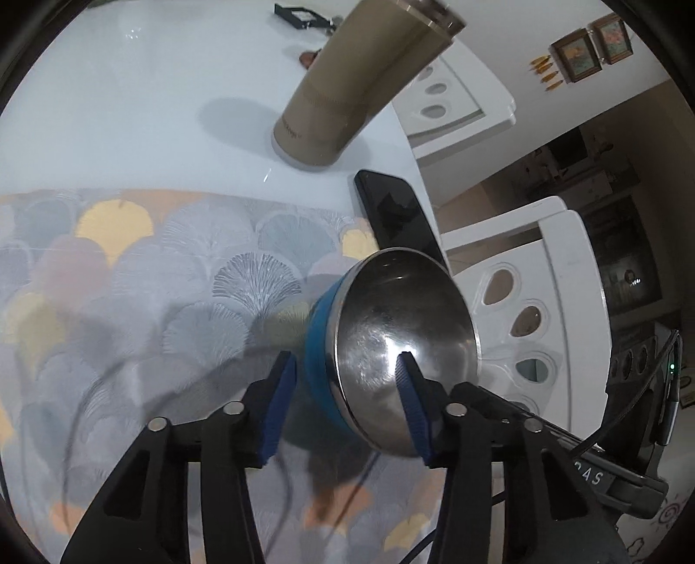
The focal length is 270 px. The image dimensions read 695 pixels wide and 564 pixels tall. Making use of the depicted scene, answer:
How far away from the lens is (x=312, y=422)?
159 mm

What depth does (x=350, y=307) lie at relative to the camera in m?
0.162

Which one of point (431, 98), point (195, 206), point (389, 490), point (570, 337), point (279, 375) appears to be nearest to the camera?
point (279, 375)

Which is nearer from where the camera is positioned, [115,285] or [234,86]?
[115,285]

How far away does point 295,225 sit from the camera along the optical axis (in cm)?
18.9

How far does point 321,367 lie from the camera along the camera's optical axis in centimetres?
12.0

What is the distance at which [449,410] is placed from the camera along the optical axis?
2.95 inches

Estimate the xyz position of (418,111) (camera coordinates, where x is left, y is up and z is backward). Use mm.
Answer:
(-139, 337, -408)

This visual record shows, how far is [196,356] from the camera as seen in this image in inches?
5.20

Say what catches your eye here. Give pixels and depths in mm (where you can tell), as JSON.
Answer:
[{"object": "steel bowl", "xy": [404, 313], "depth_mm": 178}, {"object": "black phone", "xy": [400, 213], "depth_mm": 255}, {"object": "white table", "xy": [130, 87]}, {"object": "patterned placemat", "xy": [174, 282], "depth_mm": 134}, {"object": "tall tan tumbler", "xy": [348, 87], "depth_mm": 149}]

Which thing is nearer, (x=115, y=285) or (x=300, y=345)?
(x=115, y=285)

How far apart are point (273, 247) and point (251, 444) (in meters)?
0.135

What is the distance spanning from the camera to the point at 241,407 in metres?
0.075

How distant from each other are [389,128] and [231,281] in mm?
320

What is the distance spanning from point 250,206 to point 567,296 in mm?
353

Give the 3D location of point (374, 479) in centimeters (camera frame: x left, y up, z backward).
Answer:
(-2.3, -14.6, -16.7)

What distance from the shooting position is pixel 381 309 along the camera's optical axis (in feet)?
0.571

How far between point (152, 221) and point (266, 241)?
80 mm
